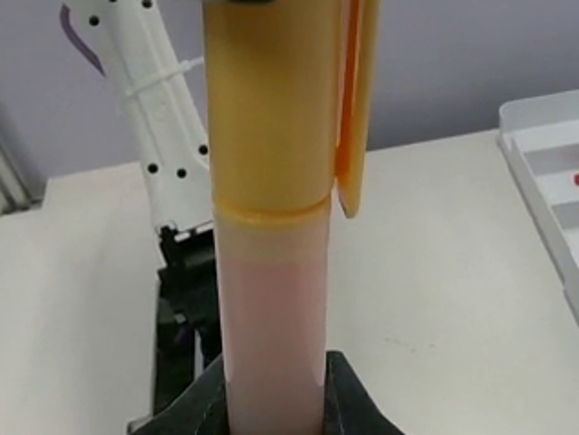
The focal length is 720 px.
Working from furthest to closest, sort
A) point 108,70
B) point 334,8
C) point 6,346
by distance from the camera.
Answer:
point 6,346 > point 108,70 > point 334,8

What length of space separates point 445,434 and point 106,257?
380 millimetres

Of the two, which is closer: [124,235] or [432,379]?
[432,379]

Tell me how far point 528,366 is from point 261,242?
0.493 metres

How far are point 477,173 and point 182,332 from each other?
0.329 metres

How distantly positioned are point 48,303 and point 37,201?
169 mm

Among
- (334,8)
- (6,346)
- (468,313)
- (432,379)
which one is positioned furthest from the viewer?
(6,346)

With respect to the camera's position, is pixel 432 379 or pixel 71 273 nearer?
pixel 432 379

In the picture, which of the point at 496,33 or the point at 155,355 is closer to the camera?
the point at 155,355

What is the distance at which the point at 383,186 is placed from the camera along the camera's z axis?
0.725 metres

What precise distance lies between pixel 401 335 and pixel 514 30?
1.190 feet

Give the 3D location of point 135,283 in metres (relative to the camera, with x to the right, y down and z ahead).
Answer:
(-0.145, 0.063, 0.678)

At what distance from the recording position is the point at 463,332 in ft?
1.866

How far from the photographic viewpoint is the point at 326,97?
8.3 centimetres

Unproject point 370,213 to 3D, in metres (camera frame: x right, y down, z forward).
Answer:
(0.079, -0.003, 0.699)

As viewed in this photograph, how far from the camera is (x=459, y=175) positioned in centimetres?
71.6

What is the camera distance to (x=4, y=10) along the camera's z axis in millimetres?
695

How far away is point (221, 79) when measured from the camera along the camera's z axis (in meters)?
0.080

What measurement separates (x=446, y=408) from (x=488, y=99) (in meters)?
0.400

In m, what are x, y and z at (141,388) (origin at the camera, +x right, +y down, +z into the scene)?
(-0.122, 0.141, 0.582)

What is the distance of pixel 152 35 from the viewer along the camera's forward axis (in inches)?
18.82

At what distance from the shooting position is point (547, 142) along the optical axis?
0.725m

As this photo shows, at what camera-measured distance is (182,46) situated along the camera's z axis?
0.733m
